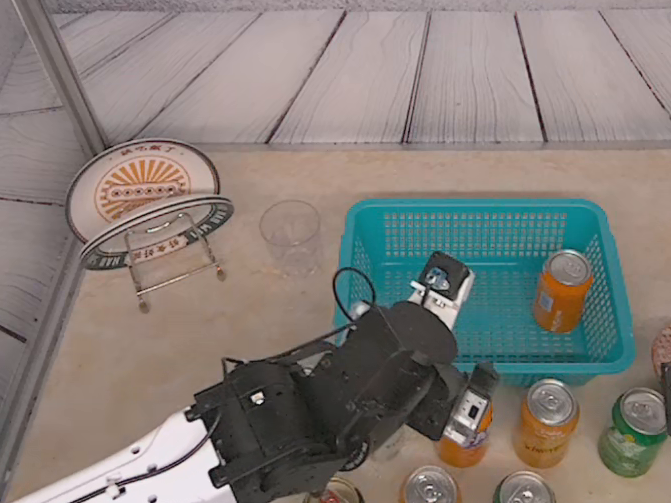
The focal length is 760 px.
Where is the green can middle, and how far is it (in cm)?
(631, 442), 81.6 cm
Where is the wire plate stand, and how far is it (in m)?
(163, 248), 1.052 m
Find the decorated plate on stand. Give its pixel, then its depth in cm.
(122, 184), 98.5 cm
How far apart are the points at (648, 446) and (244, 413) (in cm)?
50.9
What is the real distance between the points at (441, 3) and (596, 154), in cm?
37.2
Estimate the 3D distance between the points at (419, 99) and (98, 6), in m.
0.49
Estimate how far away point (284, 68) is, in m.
1.15
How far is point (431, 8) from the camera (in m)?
1.07
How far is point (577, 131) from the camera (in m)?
1.25
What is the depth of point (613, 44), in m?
1.12
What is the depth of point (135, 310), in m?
1.03
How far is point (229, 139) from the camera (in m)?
1.27
